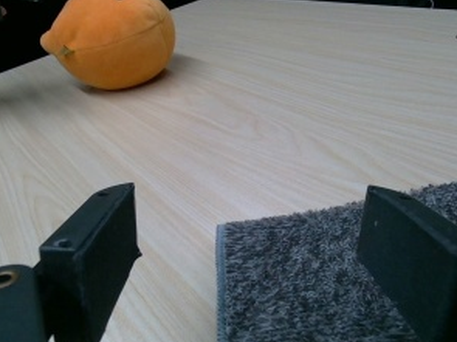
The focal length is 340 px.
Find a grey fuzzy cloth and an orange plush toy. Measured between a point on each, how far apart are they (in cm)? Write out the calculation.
Grey fuzzy cloth: at (307, 313), depth ≈ 14.3 cm
Orange plush toy: at (109, 37), depth ≈ 36.0 cm
Difference in the image plane ≈ 25.9 cm
Depth difference = 36.0 - 14.3 = 21.7 cm
Straight-line distance = √(difference in the image plane² + depth difference²) = √(25.9² + 21.7²) = 33.8 cm
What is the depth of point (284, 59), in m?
0.401
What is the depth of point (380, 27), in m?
0.435
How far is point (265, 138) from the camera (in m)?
0.279
